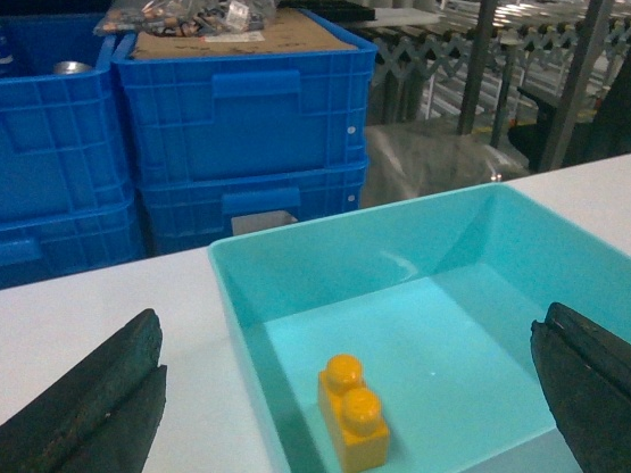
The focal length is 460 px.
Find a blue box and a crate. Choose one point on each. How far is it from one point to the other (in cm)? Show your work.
Blue box: pixel (192, 216), depth ≈ 61.6 cm
Crate: pixel (215, 117), depth ≈ 56.3 cm
Gap in the image plane ≈ 12.9 cm
Depth gap = 61.6 - 56.3 = 5.3 cm
Total distance = sqrt(gap in the image plane^2 + depth gap^2) = sqrt(12.9^2 + 5.3^2) = 13.9 cm
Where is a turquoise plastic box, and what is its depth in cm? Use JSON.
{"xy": [430, 288], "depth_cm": 48.8}
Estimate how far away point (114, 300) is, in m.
0.474
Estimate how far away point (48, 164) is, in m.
0.493
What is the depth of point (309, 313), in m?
0.456
